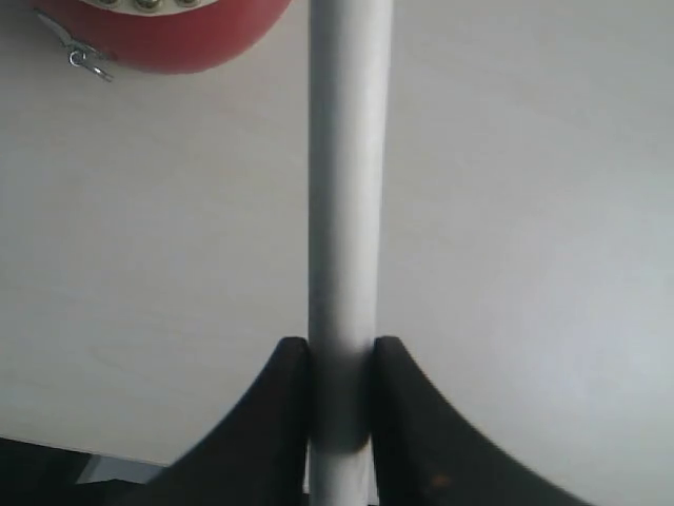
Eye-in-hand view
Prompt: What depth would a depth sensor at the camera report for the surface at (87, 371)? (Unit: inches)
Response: 11.2

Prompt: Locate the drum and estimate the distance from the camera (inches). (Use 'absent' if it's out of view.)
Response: (159, 32), 8.1 inches

